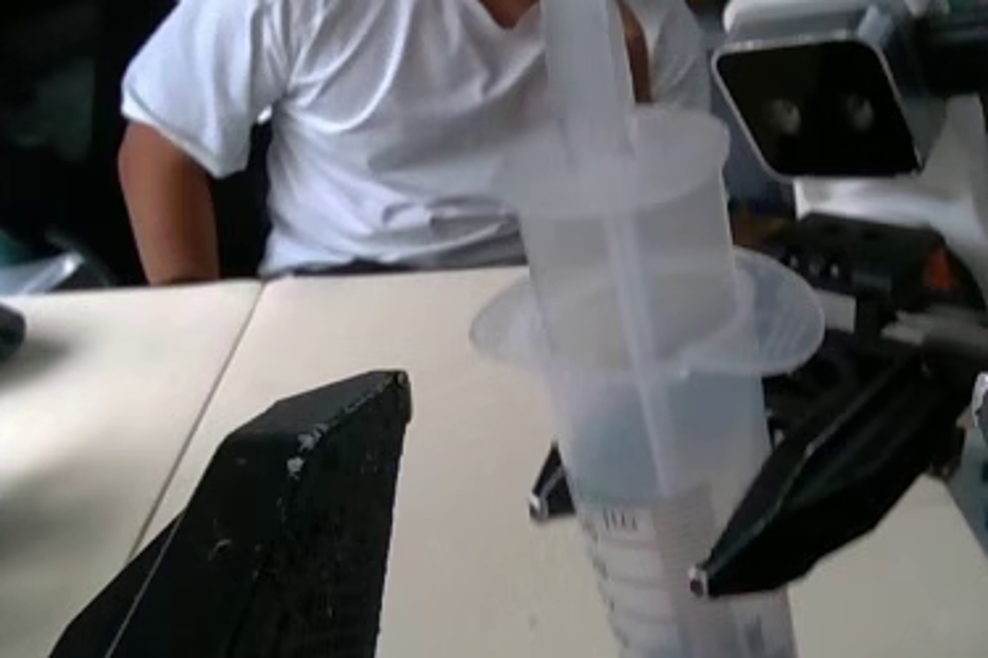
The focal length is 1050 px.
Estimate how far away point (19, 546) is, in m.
0.465
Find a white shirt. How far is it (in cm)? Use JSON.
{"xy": [338, 27], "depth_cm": 93.7}
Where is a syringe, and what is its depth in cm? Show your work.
Location: (654, 330)
Opposite edges: (558, 442), (821, 333)
Size in pixels = √((821 − 558)² + (442 − 333)²) = 285 px
Physical size ≈ 5.0 cm
Distance = focal length × physical size / size in pixels = 1050 × 5.0 / 285 = 18.4 cm
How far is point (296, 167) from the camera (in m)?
1.040
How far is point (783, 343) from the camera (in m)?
0.178
